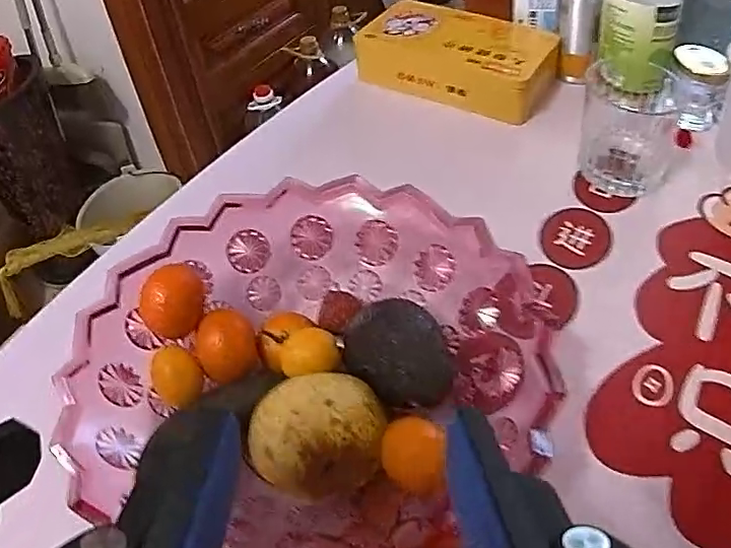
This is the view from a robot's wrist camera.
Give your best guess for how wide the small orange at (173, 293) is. Just about 39 millimeters.
